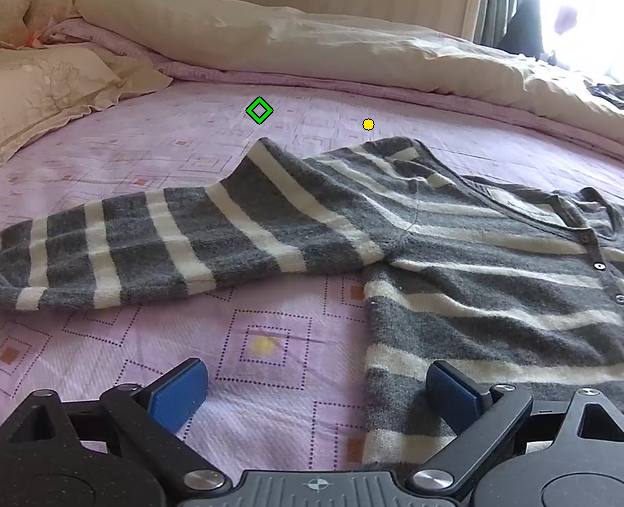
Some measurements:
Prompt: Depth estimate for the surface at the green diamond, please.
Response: 18.0 in

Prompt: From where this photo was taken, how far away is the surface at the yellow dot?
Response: 17.8 in

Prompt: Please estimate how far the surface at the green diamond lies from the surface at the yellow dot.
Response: 5.3 in

